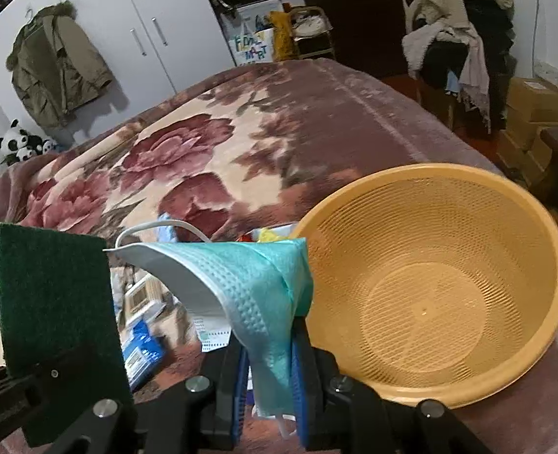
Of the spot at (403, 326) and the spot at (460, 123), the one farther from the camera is the spot at (460, 123).
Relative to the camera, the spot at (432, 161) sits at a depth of 45.6 cm.
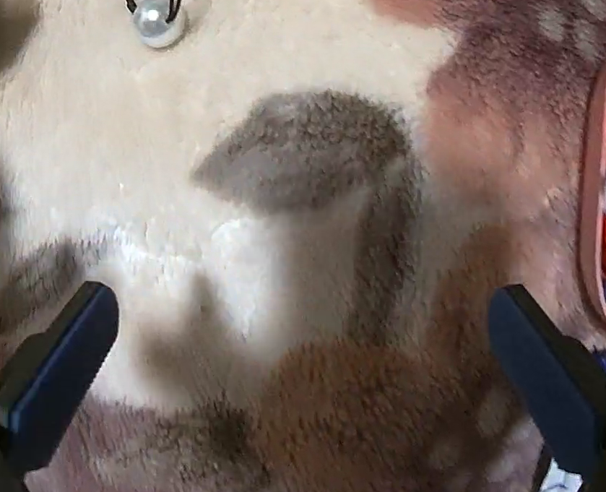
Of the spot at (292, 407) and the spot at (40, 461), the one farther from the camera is the spot at (292, 407).
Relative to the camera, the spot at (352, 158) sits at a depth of 16.2 cm.
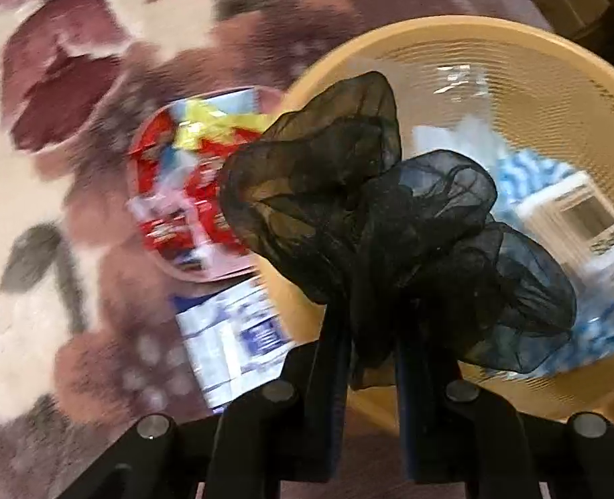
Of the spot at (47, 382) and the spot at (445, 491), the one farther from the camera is the spot at (47, 382).
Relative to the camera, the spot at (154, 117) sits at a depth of 28.8 cm.
